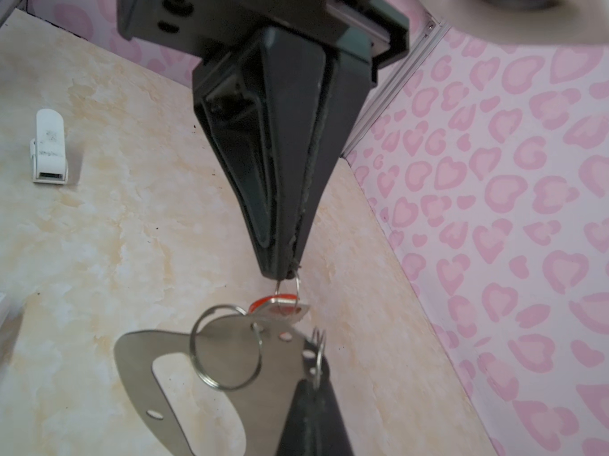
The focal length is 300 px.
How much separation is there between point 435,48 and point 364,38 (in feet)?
2.564

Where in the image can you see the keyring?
(145, 375)

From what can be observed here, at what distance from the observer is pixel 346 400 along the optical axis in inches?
14.69

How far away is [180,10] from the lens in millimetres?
84

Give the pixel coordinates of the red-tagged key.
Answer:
(279, 305)

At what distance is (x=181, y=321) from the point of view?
317 mm

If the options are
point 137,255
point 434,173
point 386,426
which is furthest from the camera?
point 434,173

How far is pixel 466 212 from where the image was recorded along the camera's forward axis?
613 mm

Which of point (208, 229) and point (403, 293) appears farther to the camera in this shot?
point (403, 293)

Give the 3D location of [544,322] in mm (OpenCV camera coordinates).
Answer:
(392, 145, 483)

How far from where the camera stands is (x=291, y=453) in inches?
2.60

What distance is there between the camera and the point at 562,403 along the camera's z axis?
17.69 inches

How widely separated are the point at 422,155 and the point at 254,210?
0.679m

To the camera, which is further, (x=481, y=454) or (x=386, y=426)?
(x=481, y=454)

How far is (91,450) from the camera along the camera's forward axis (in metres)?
0.223

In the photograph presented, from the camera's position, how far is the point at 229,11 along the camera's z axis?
3.20 inches

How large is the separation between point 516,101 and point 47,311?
29.98 inches

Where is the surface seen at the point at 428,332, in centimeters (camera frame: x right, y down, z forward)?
(23.7, 18.7, 57.0)

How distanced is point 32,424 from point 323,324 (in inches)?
12.00
